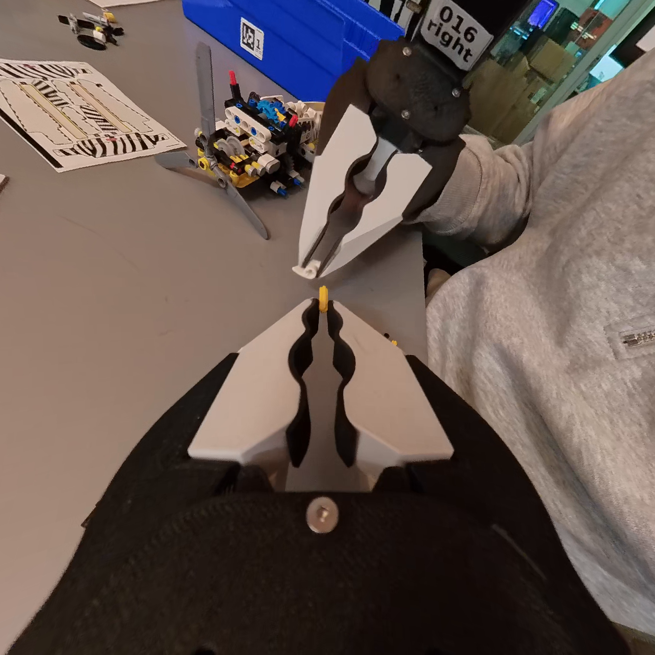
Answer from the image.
> What's the length of the vector from the surface at (249, 245) to the surface at (307, 352)?
1. 11.6 inches
2. 3.3 inches
3. 6.2 inches
4. 21.6 inches
3. 6.2 inches
> Quick sanity check: the surface at (249, 245) more than 20 inches out from the camera?
1. Yes
2. No
2. No
> At what distance from the camera does the surface at (19, 438) appear?
1. 1.2 inches
2. 0.6 inches
3. 2.4 inches
4. 4.7 inches
4. 4.7 inches
> From this vantage point, how far off is the surface at (431, 158)?
1. 7.0 inches
2. 13.5 inches
3. 26.1 inches
1. 7.0 inches
> If I'm looking through this camera, how far away is the surface at (70, 151)?
1. 8.3 inches
2. 4.6 inches
1. 8.3 inches
> Q: distance between the surface at (651, 615) and the surface at (339, 256)?
1. 10.7 inches
2. 95.2 inches
3. 22.1 inches
4. 45.9 inches
1. 10.7 inches
